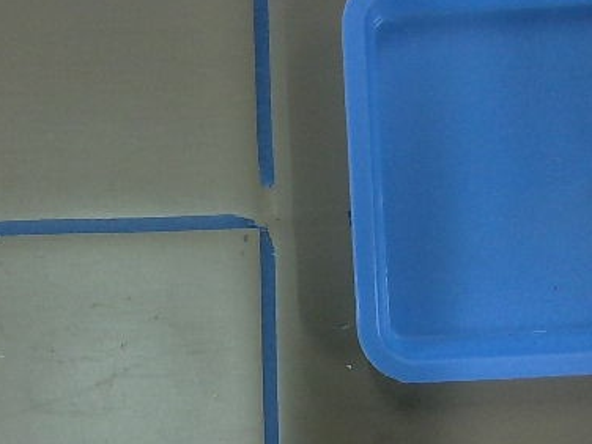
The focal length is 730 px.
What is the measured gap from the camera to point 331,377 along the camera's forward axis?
504mm

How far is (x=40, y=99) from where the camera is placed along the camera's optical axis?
49.5 cm

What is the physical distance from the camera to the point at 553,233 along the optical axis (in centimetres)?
50.6

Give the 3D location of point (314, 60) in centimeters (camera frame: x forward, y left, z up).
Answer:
(50.1, -1.2, 10.9)

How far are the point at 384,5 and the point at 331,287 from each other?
189 millimetres

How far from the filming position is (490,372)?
1.563ft

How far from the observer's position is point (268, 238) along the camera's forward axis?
0.50 meters

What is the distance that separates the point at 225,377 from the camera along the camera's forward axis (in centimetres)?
50.1

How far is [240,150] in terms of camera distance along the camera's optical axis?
0.50 meters

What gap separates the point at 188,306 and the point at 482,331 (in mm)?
202

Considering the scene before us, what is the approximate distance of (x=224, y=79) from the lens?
49.9 cm

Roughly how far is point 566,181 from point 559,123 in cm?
3.9

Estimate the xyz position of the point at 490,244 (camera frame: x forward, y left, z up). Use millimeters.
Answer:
(505, -131, -16)

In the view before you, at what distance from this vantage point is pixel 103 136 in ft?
1.63

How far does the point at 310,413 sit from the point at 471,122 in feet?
0.74

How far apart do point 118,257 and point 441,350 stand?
0.23 m

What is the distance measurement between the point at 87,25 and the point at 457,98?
10.06 inches

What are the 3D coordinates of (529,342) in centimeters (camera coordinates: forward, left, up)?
(49.6, -15.6, -8.1)
